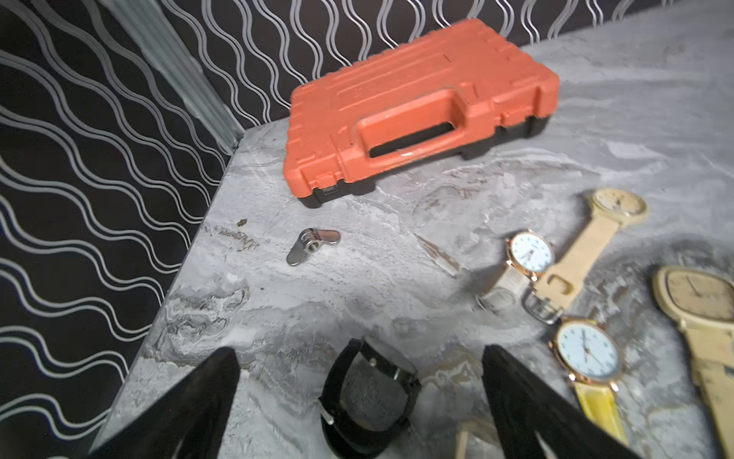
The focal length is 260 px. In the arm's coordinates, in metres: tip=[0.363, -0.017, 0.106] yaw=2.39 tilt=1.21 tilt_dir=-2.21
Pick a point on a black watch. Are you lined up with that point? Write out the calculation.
Black watch: at (367, 400)
Spot straight below the gripper: (405, 403)
Offset right in the image ≈ -0.025 m
Offset up in the image ≈ 0.002 m
Image right, in the arm's axes = (cos(yaw), sin(yaw)) = (cos(2.39), sin(2.39)) = (-0.731, 0.683)
Image up, in the arm's axes = (-sin(yaw), cos(yaw)) = (-0.683, -0.731)
Move = offset right × image right + offset up × image up = -0.025 × (-0.731, 0.683) + 0.002 × (-0.683, -0.731) = (0.017, -0.019) m
Target = tip + move = (0.363, -0.017) + (0.017, -0.019) = (0.380, -0.036) m
Length of the move = √(0.017² + (-0.019)²) = 0.025 m
Lined up (within 0.02 m)? 0.025 ≥ 0.02, so no
